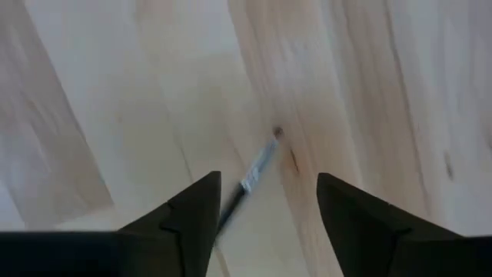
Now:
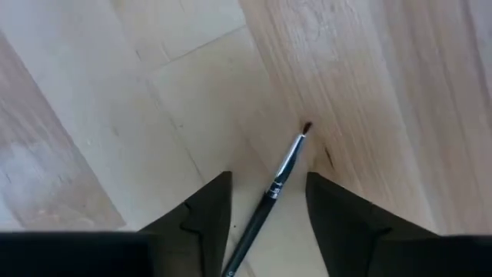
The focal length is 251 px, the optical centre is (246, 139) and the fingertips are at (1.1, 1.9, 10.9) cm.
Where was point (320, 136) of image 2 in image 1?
[287, 140]
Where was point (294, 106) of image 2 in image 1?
[268, 112]
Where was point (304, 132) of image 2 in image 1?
[276, 136]
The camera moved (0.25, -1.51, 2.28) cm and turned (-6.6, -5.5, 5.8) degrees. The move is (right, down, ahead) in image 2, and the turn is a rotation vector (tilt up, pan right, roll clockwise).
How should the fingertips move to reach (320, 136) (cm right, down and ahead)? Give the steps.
Match in image 1: (287, 140)
Lens distortion: small
Corrected for the turn = (287, 140) rotated by (6.6, 5.5, -5.8) degrees = (311, 105)
Shift in y = 105 - 136 = -31 px
Pixels from centre = 105 - 139 = -34 px
Depth = (focal length · move down - pixels from centre · move ahead) / shift = (251 · (-1.51) - (-34) · 2.28) / (-31) = (-379.01 - (-77.52)) / (-31) = -301.49 / (-31) = 9.7 cm
Right of the camera = (x - centre x) · depth / focal length = (320 - 246) · 9.7 / 251 = 2.9 cm
Down from the camera = (y - centre y) · depth / focal length = (136 - 139) · 9.7 / 251 = -0.1 cm
Offset = (right, down, depth) - fingertips = (2.9, -0.1, 9.7) - (1.1, 1.9, 10.9) = (1.8, -2.0, -1.2) cm
Would closing now pinch that exact spot? no
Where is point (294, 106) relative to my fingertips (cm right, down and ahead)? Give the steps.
Match in image 1: (268, 112)
Lens distortion: small
Corrected for the turn = (268, 112) rotated by (6.6, 5.5, -5.8) degrees = (289, 78)
Shift in y = 78 - 106 = -28 px
Pixels from centre = 78 - 139 = -61 px
Depth = (focal length · move down - pixels from centre · move ahead) / shift = (251 · (-1.51) - (-61) · 2.28) / (-28) = (-379.01 - (-139.08)) / (-28) = -239.93 / (-28) = 8.6 cm
Right of the camera = (x - centre x) · depth / focal length = (294 - 246) · 8.6 / 251 = 1.6 cm
Down from the camera = (y - centre y) · depth / focal length = (106 - 139) · 8.6 / 251 = -1.1 cm
Offset = (right, down, depth) - fingertips = (1.6, -1.1, 8.6) - (1.1, 1.9, 10.9) = (0.5, -3.0, -2.3) cm
Would closing now pinch that exact spot? no
